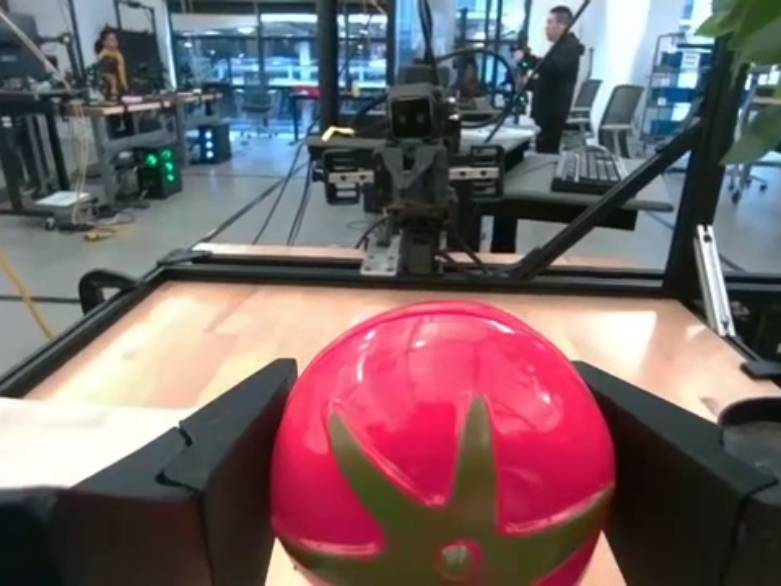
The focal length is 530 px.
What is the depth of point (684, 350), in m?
0.58
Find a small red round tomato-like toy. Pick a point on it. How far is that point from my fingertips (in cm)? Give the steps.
Where the fingertips would meet: pixel (440, 390), depth ≈ 11.0 cm
Small red round tomato-like toy: pixel (443, 463), depth ≈ 6.5 cm
Forward = object depth − fingertip depth = 6.5 − 11.0 = -4.5 cm
Right of the fingertips ≈ -0.4 cm
Down from the fingertips ≈ 0.1 cm
Distance = √(forward² + right² + down²) = √((-4.5)² + (-0.4)² + 0.1²) = 4.5 cm
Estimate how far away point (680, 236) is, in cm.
69.0
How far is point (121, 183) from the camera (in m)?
3.97
